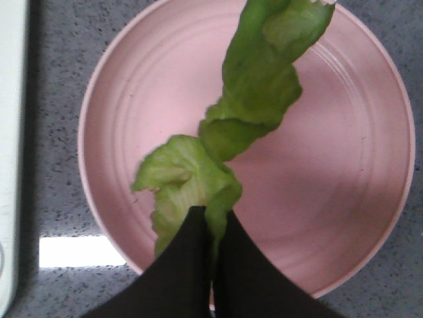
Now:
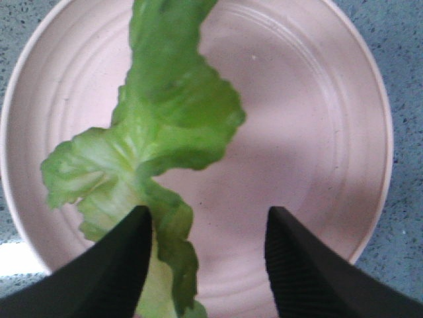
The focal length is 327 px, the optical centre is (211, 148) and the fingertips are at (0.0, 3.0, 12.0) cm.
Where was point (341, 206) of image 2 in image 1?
[364, 204]
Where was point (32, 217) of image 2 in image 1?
[104, 205]
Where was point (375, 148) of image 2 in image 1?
[398, 154]
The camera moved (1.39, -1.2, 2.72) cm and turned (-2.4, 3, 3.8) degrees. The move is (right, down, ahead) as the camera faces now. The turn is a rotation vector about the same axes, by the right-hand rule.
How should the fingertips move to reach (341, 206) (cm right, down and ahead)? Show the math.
In image 1: (364, 204)
Lens distortion: small
With the camera's turn undone = (364, 204) rotated by (2.4, -3, -3.8) degrees = (346, 180)
Disparity in y = 180 - 206 = -26 px
Pixels from centre = 180 - 148 = 32 px
Depth = (focal length · move down - pixels from centre · move ahead) / disparity = (327 · (-1.2) - 32 · 2.72) / (-26) = (-392.4 - 87.04) / (-26) = -479.44 / (-26) = 18.4 cm
Right of the camera = (x - centre x) · depth / focal length = (341 - 211) · 18.4 / 327 = 7.3 cm
Down from the camera = (y - centre y) · depth / focal length = (206 - 148) · 18.4 / 327 = 3.3 cm
Offset = (right, down, depth) - fingertips = (7.3, 3.3, 18.4) - (0.0, 3.0, 12.0) = (7.3, 0.3, 6.4) cm
If I closed now, would that point be between the fingertips? no
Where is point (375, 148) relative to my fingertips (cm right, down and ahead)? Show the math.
In image 1: (398, 154)
Lens distortion: small
With the camera's turn undone = (398, 154) rotated by (2.4, -3, -3.8) degrees = (376, 129)
Disparity in y = 129 - 148 = -19 px
Pixels from centre = 129 - 148 = -19 px
Depth = (focal length · move down - pixels from centre · move ahead) / disparity = (327 · (-1.2) - (-19) · 2.72) / (-19) = (-392.4 - (-51.68)) / (-19) = -340.72 / (-19) = 17.9 cm
Right of the camera ≈ 8.8 cm
Down from the camera ≈ 0.0 cm
Offset = (right, down, depth) - fingertips = (8.8, 0.0, 17.9) - (0.0, 3.0, 12.0) = (8.8, -3.0, 5.9) cm
If I closed now, would that point be between the fingertips? no
